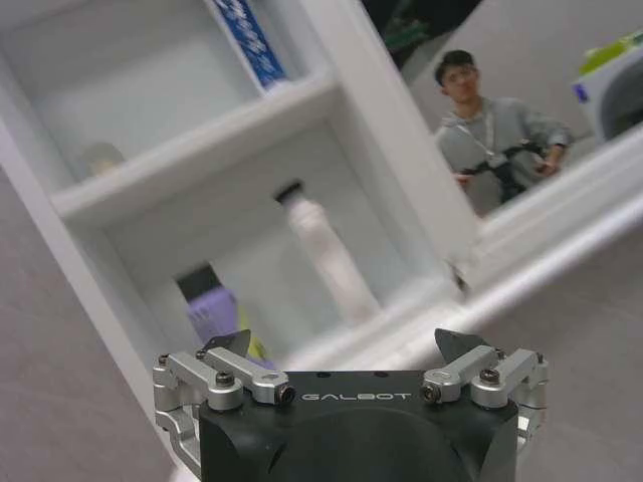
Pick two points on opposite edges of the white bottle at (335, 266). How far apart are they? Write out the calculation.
True size ~ 14.3 cm
Opposite edges: (288, 186), (366, 320)
Size in pixels = sqrt((366 - 288)**2 + (320 - 186)**2) = 155 px
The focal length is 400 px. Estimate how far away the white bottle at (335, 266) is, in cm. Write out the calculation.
Depth = focal length * true size / size in pixels = 400 * 14.3 / 155 = 36.9 cm
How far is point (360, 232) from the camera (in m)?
0.453
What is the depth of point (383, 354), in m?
0.347
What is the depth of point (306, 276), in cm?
43.8
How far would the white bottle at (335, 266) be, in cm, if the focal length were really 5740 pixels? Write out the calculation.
Depth = focal length * true size / size in pixels = 5740 * 14.3 / 155 = 529.6 cm
